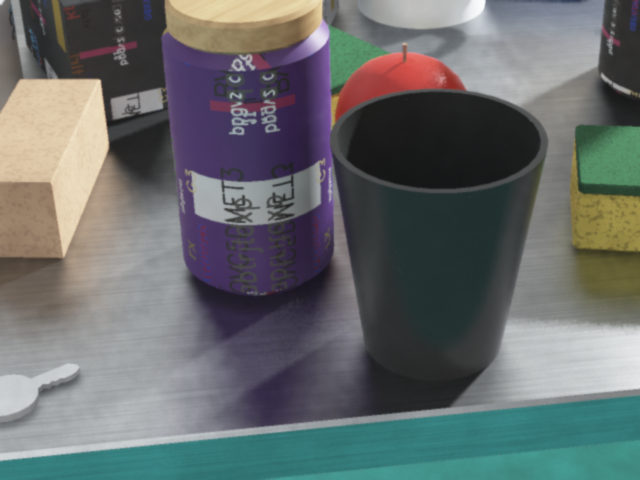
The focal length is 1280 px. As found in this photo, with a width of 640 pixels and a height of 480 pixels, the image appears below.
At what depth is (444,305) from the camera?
0.531 meters

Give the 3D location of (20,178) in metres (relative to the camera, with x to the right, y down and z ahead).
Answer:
(-0.147, -0.030, 0.629)

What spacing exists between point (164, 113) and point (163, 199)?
0.102m

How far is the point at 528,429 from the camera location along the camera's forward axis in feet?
1.821

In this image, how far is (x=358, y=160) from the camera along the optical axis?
561 millimetres

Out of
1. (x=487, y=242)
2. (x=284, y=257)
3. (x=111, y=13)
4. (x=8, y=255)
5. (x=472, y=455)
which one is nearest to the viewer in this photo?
(x=487, y=242)

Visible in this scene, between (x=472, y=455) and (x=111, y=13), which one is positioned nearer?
(x=472, y=455)

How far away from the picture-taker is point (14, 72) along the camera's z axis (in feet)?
2.576

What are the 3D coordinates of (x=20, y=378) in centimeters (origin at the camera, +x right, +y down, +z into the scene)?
(-13.2, 6.1, 56.4)

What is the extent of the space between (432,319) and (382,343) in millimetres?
33

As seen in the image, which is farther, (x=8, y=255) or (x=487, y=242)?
(x=8, y=255)

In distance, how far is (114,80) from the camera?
0.761m

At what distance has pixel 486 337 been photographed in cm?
55.3

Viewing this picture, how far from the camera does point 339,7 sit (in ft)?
2.986

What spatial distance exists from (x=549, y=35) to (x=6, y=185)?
0.402 metres

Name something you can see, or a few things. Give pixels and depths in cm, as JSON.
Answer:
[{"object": "cup", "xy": [436, 239], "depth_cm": 50.8}]

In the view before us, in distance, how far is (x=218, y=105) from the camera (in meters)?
0.557

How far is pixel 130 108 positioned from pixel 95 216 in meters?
0.114
